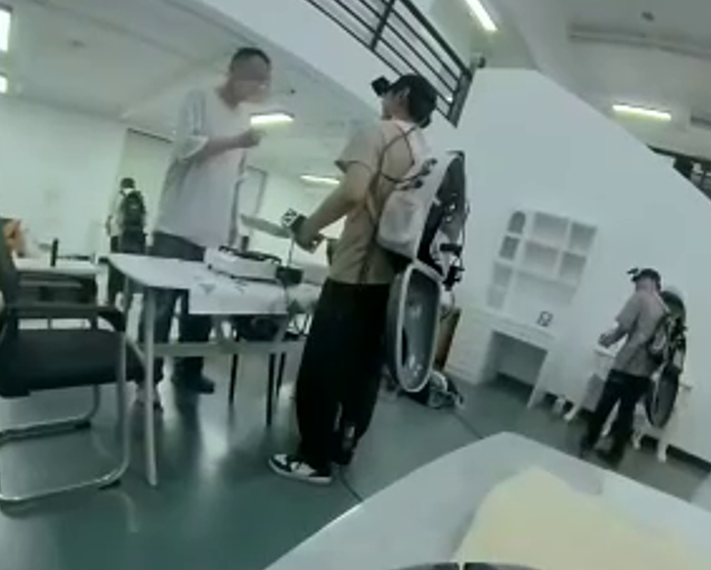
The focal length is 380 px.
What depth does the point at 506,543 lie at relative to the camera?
292 mm

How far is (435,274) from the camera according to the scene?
1441mm

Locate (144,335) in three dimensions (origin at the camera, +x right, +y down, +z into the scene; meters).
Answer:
(-0.732, 0.146, 1.295)

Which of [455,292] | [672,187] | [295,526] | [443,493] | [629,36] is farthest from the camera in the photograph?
[629,36]

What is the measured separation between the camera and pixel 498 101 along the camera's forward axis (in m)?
4.444

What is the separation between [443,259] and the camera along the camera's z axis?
1.535 m

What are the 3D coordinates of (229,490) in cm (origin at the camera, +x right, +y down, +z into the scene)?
(-53.0, 77.6, 137.2)

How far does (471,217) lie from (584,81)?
222.79 inches

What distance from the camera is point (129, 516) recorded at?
3.656 ft

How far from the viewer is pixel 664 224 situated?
3.021 metres

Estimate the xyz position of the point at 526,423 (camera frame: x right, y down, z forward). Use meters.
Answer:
(1.387, 1.121, 2.758)

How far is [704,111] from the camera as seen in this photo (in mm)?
5441

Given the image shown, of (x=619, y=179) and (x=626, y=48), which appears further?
(x=626, y=48)

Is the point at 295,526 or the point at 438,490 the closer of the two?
the point at 438,490

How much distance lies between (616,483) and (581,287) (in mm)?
3544

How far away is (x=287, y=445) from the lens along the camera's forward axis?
1.811 meters

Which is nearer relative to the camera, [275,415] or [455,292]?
[275,415]

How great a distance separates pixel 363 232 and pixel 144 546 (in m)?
1.273

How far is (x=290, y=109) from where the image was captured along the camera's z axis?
492.4cm

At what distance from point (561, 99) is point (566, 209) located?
138.1 centimetres

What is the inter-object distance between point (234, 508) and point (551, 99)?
484.9 cm

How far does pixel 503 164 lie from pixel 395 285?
364.4 centimetres

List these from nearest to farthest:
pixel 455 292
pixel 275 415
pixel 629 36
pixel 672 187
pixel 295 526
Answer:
pixel 295 526
pixel 275 415
pixel 672 187
pixel 455 292
pixel 629 36
